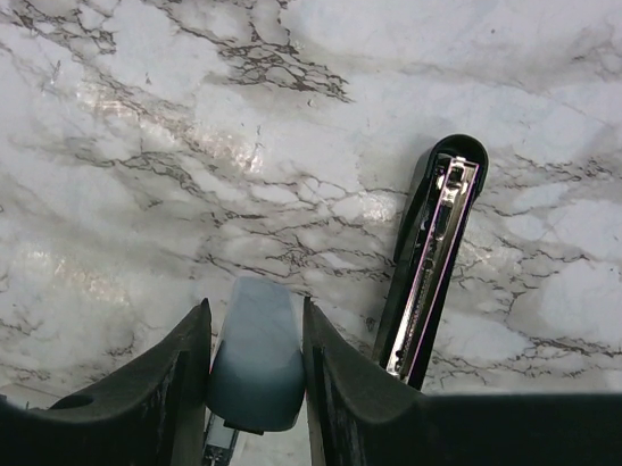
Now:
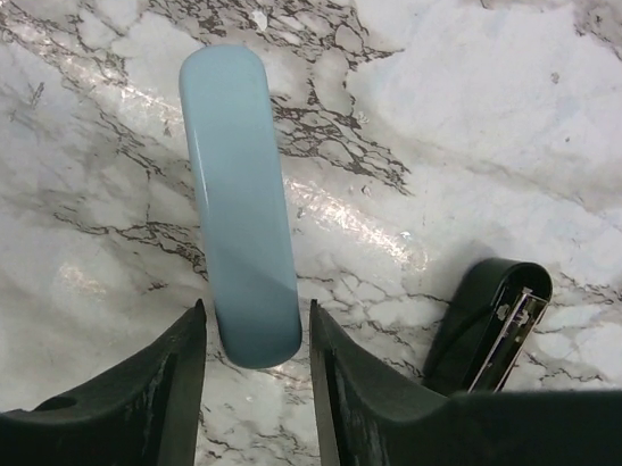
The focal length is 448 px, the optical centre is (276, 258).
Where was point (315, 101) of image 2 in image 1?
[257, 38]
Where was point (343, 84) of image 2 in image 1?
[278, 21]
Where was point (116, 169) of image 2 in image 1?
[115, 115]
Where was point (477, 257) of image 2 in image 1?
[425, 149]
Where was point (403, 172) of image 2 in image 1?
[341, 83]
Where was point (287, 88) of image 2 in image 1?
[233, 32]
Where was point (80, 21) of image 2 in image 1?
[79, 12]
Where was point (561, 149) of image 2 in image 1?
[488, 41]
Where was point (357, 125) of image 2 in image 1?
[295, 51]
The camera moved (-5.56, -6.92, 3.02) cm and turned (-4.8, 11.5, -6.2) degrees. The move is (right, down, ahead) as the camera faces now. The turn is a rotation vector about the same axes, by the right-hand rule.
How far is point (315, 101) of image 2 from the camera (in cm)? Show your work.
Same point in image 1: (257, 38)
Lens distortion: small
Without the rotation = (257, 38) rotated by (4.8, -11.5, 6.2) degrees = (190, -23)
Parallax in x = 190 - 315 = -125 px
Pixels from centre = 190 - 276 = -86 px
Depth = (focal length · move right - pixels from centre · move ahead) / parallax = (448 · (-5.56) - (-86) · 3.02) / (-125) = (-2490.88 - (-259.72)) / (-125) = -2231.16 / (-125) = 17.8 cm
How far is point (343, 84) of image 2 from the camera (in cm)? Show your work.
Same point in image 1: (278, 21)
Lens distortion: small
Without the rotation = (278, 21) rotated by (4.8, -11.5, 6.2) degrees = (215, -37)
Parallax in x = 215 - 343 = -128 px
Pixels from centre = 215 - 276 = -61 px
Depth = (focal length · move right - pixels from centre · move ahead) / parallax = (448 · (-5.56) - (-61) · 3.02) / (-128) = (-2490.88 - (-184.22)) / (-128) = -2306.66 / (-128) = 18.0 cm
